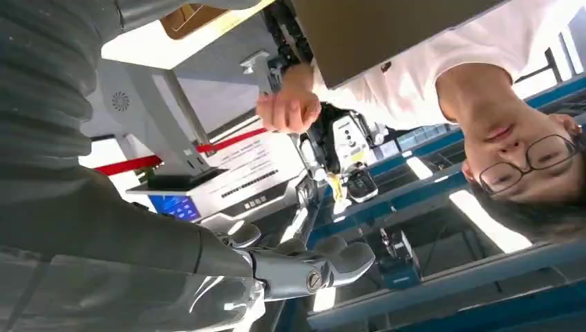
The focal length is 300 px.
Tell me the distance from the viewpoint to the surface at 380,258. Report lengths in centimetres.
Somewhere near 235.5 centimetres.
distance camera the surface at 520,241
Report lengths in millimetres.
It's roughly 2303 millimetres from the lens.
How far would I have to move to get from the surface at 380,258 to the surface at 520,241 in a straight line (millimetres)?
I get 1092 millimetres.
